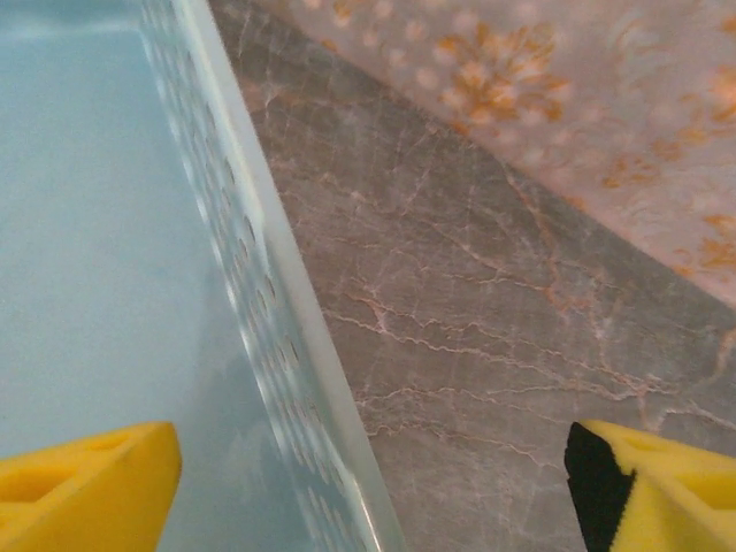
Q1. Give me the range from the camera to the point at (76, 173). Answer in cm. Return JSON.
A1. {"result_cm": 16.2}

Q2. distance camera the point at (674, 377)
Answer in cm. Return JSON.
A2. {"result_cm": 21.6}

Q3. distance camera the point at (23, 450)
Answer in cm. Return JSON.
A3. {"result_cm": 13.9}

Q4. Given the point at (615, 220) and the point at (435, 344), return the one farther from the camera. Return JSON.
A4. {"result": "point at (615, 220)"}

Q5. What's the z-distance of the point at (380, 115) from the camera? Answer in cm. Return JSON.
A5. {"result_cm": 20.5}

Q6. what depth is the point at (657, 508) at
Answer in cm. Return JSON.
A6. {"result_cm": 6.4}

